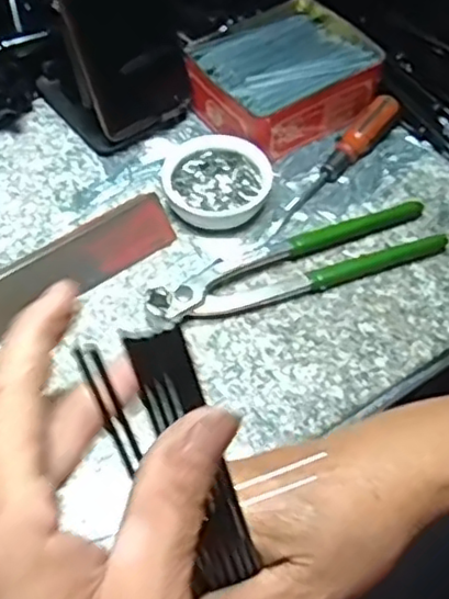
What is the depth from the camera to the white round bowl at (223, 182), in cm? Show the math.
Edge pixels: (160, 180), (273, 180)
Actual span across the line of sight ~ 7.8 cm
Apparent span = 273 - 160 = 113 px
Focal length ~ 690 px
Distance from the camera = focal length * actual span / apparent span = 690 * 7.8 / 113 = 47.6 cm
